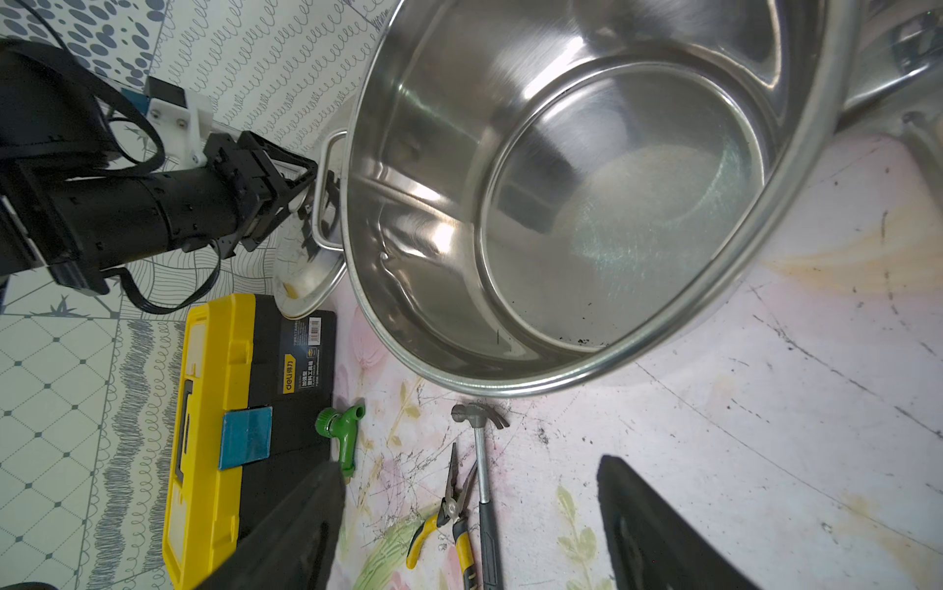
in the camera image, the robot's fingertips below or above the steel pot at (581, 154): Below
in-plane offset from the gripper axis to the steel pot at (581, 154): Right by 10 centimetres, up by 5 centimetres
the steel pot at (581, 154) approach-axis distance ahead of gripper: 27 centimetres
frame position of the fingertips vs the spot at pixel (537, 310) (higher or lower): Lower
